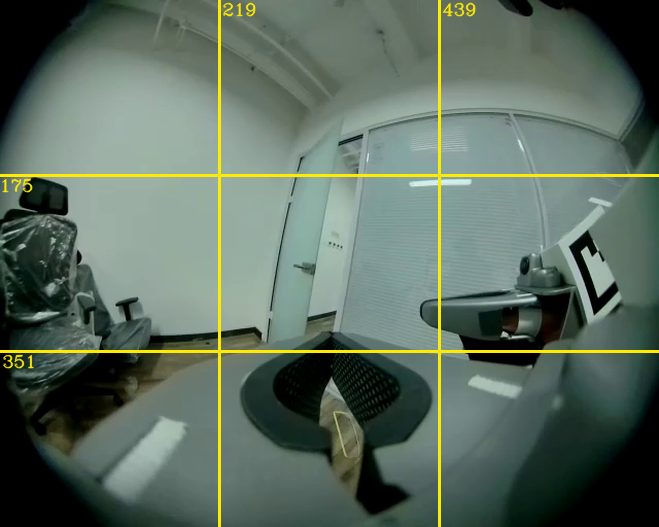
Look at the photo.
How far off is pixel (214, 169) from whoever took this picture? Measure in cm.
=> 106.7 centimeters
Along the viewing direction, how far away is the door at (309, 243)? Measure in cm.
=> 102.4 centimeters
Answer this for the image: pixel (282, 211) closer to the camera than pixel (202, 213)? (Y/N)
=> N
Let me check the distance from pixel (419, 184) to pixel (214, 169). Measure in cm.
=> 164.1 centimeters
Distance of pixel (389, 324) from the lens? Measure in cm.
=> 87.2 centimeters
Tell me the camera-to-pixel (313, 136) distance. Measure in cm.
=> 149.5 centimeters
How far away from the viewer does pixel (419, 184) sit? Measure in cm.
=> 85.0 centimeters
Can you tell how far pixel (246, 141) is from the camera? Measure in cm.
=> 122.7 centimeters
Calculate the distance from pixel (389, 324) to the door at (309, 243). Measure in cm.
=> 72.7 centimeters
